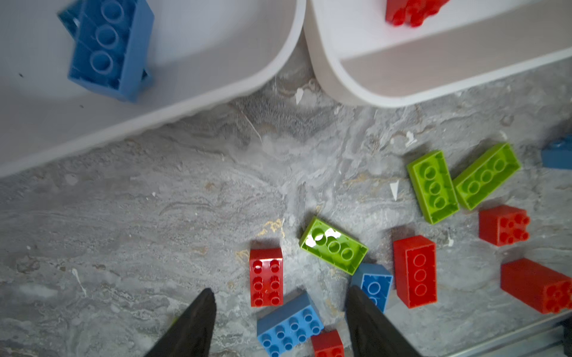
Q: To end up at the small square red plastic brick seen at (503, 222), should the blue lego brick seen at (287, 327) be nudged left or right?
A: right
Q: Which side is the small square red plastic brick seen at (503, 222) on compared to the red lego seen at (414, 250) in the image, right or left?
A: right
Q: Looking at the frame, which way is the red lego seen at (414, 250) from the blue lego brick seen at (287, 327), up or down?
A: up
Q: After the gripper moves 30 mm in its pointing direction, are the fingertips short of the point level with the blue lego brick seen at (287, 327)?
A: yes
